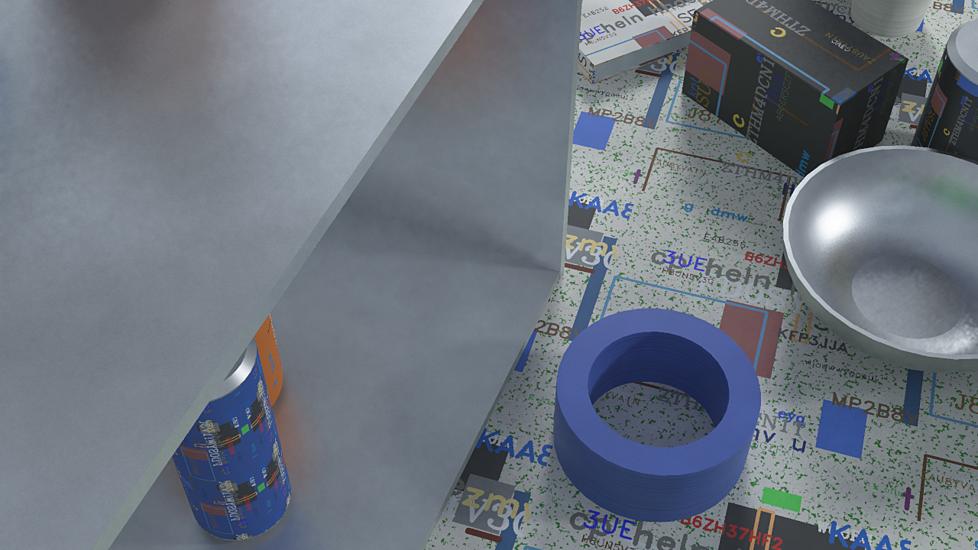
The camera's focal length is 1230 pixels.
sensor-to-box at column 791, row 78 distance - 31.2 inches
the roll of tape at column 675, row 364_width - 4.2 inches
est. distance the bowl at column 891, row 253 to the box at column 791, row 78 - 5.1 inches
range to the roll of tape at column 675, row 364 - 27.8 inches
